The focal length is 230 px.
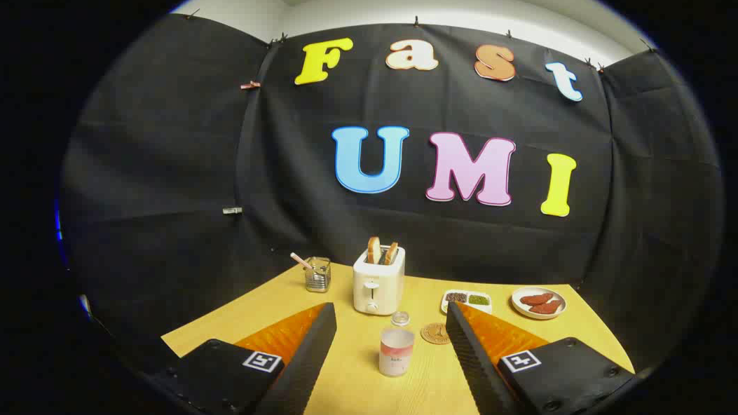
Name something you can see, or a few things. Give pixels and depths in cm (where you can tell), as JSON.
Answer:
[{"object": "bottle", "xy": [396, 351], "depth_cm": 29.6}, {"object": "plate", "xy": [538, 302], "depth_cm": 50.4}, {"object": "round woven coaster", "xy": [436, 333], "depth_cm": 45.2}, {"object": "yellow wooden table", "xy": [362, 401]}, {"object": "small clear cup", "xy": [400, 318]}, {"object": "small wire-mesh holder", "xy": [318, 274]}]

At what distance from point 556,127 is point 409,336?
105.8cm

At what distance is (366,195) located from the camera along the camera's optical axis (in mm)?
887

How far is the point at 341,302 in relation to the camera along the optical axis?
0.603 meters

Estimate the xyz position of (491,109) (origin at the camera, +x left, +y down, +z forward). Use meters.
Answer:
(-0.476, -0.462, 0.745)

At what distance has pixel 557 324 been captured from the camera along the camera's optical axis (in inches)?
15.49

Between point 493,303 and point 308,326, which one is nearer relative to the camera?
point 308,326

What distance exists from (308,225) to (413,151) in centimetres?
54.1

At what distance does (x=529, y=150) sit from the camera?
0.740m

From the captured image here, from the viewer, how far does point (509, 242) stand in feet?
2.649

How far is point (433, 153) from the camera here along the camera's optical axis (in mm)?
818

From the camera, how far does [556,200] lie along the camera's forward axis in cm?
74.1

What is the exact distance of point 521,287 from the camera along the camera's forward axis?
0.600 m

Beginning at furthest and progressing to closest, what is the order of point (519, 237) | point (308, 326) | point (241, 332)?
1. point (519, 237)
2. point (241, 332)
3. point (308, 326)

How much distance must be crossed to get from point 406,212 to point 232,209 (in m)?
0.747

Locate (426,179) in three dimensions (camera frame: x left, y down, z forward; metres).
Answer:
(-0.214, -0.124, 0.837)

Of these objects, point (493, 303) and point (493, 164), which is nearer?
point (493, 303)

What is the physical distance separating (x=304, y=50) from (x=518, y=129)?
1072mm
